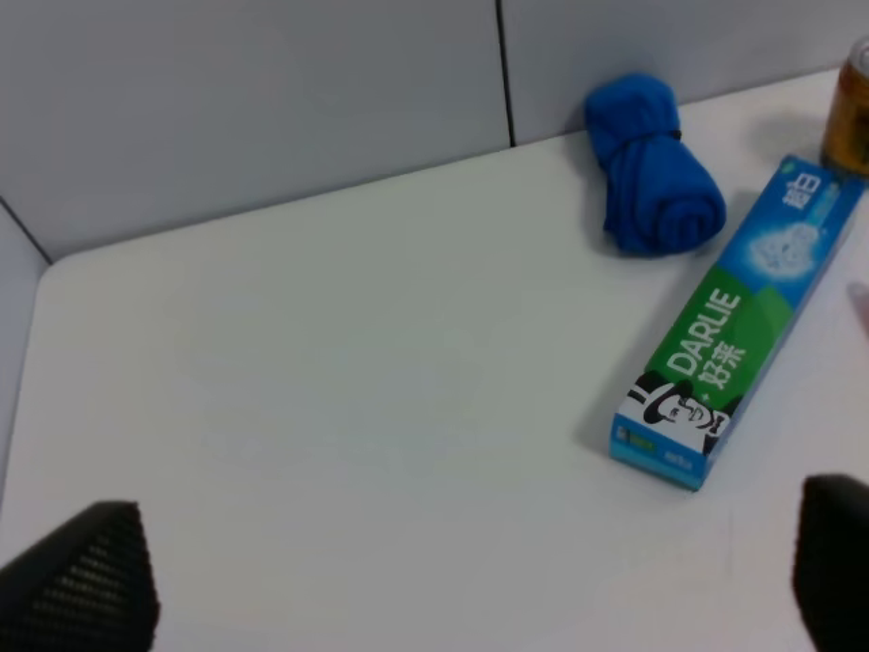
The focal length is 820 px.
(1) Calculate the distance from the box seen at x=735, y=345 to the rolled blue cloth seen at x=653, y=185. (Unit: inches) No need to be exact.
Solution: 5 in
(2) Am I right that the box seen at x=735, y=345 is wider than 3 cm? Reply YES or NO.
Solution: YES
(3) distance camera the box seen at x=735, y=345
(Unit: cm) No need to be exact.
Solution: 48 cm
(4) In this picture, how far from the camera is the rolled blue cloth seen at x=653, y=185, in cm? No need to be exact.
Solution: 55 cm
